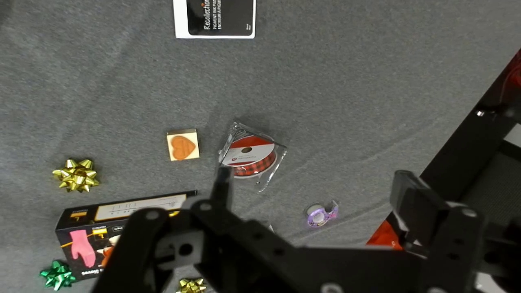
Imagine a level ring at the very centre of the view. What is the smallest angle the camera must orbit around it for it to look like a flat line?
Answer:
59 degrees.
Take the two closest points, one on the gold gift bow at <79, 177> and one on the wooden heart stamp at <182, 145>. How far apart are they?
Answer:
13 cm.
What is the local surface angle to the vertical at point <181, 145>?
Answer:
86 degrees.
